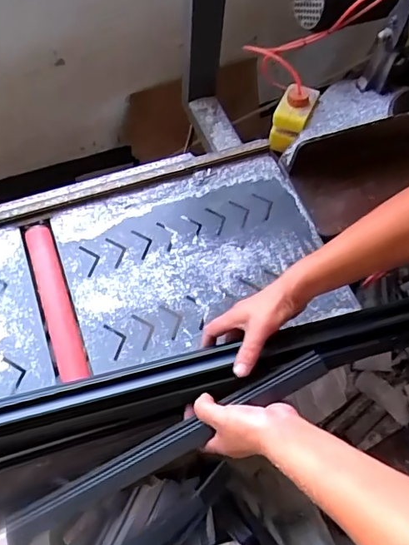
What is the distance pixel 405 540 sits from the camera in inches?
14.50

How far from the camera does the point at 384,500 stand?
402 millimetres

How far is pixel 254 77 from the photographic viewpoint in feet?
4.50

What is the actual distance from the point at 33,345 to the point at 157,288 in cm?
19.6

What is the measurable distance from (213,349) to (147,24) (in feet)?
2.82

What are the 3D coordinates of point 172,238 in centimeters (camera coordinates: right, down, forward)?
(-5.2, -5.5, 79.5)

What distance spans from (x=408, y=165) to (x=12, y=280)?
71.7 cm

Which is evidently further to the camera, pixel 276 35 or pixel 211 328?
pixel 276 35

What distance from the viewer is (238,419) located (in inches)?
20.52

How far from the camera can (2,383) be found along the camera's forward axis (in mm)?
679

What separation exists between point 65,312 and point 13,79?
669mm

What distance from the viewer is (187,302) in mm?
748

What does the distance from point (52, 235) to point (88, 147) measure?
652 millimetres

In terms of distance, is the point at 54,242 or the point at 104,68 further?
the point at 104,68

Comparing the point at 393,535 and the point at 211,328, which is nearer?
the point at 393,535

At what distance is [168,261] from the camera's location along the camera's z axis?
777 millimetres

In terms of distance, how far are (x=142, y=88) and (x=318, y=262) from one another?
887 millimetres

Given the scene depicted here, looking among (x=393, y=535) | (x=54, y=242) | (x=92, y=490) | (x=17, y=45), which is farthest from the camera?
(x=17, y=45)

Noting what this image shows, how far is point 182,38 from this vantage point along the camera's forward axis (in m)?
1.19

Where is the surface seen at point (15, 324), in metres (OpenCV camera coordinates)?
(-0.276, 0.075, 0.721)

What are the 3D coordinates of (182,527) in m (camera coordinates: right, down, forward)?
(-0.028, 0.322, 0.647)

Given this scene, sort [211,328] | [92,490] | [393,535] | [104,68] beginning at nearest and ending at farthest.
[393,535], [92,490], [211,328], [104,68]

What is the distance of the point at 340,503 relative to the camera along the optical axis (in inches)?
16.48
